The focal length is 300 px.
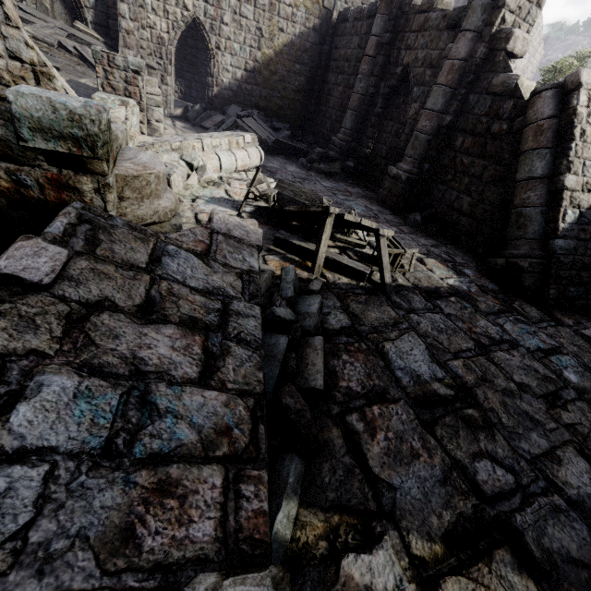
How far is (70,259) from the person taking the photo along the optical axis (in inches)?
60.1

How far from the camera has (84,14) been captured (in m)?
11.7

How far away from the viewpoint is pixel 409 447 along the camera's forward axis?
9.43 feet

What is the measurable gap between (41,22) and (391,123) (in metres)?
13.6

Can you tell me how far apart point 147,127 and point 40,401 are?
38.4ft

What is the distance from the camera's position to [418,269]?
6.47 m

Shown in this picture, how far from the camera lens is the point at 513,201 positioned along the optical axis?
22.6 ft

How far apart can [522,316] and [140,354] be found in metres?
6.74

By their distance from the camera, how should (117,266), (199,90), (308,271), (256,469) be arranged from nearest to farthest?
1. (256,469)
2. (117,266)
3. (308,271)
4. (199,90)

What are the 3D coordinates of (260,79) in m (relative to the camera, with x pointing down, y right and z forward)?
(-10.94, -1.76, 14.99)

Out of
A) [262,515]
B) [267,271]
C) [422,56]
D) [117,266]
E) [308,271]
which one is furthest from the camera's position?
[422,56]

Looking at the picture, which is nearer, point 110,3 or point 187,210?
point 187,210

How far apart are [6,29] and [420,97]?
34.3 feet

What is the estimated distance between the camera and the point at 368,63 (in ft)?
37.9

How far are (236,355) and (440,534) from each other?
2.22 m

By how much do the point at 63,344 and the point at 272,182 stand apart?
9034 mm

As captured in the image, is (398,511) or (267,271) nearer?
(398,511)

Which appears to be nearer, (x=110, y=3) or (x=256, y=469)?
(x=256, y=469)

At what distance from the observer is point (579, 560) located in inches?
95.5

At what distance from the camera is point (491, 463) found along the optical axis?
2.96 meters

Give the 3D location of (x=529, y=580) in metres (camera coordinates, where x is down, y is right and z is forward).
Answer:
(2.14, 1.76, 2.22)

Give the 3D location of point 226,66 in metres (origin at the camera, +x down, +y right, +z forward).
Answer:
(-11.01, -3.31, 14.23)

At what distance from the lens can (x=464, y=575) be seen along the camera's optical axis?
214cm
